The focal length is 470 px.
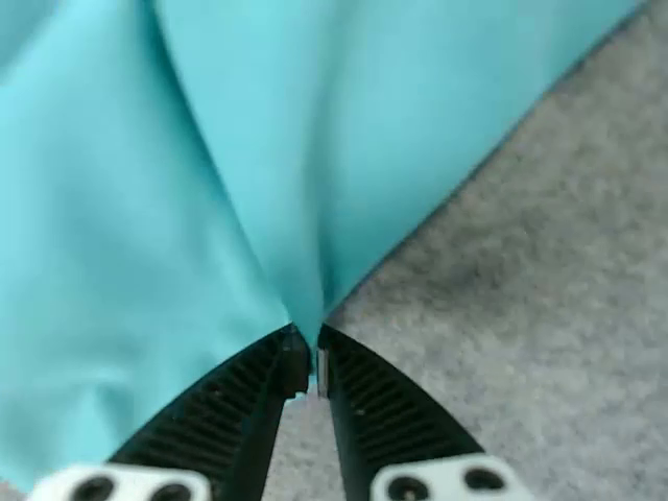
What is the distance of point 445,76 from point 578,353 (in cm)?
8.9

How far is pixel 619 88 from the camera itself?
0.352ft

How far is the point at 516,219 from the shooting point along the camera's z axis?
4.75 inches

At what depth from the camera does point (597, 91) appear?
0.108 meters

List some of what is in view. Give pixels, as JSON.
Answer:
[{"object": "teal shirt", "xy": [209, 157]}]

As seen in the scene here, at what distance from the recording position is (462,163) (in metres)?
0.110

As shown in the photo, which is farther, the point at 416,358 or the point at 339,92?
the point at 416,358

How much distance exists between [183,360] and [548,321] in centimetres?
10.4

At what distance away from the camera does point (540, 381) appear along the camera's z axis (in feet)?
0.464

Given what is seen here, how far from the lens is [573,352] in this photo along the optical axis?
0.137 metres

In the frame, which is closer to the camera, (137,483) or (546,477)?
(137,483)

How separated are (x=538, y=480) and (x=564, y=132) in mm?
117

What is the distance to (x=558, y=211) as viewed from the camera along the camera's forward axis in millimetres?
120

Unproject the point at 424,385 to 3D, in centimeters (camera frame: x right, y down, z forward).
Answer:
(3.0, 4.2, 14.3)

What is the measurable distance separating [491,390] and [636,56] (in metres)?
0.095

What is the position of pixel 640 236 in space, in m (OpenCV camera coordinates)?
(0.081, -0.002, 0.122)

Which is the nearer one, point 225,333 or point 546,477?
point 225,333

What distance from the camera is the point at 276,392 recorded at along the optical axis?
0.352 ft
